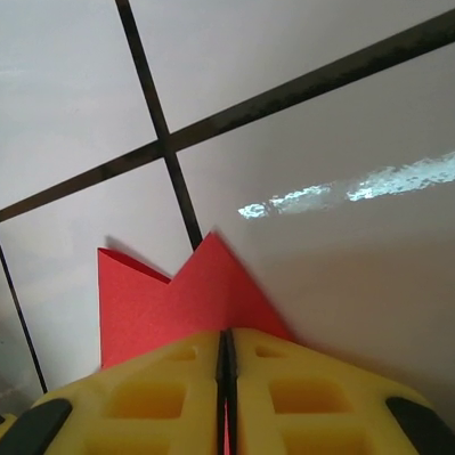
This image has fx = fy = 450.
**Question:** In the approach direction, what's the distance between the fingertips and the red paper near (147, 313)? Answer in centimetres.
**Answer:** 1.6

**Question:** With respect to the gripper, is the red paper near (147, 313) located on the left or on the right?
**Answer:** left

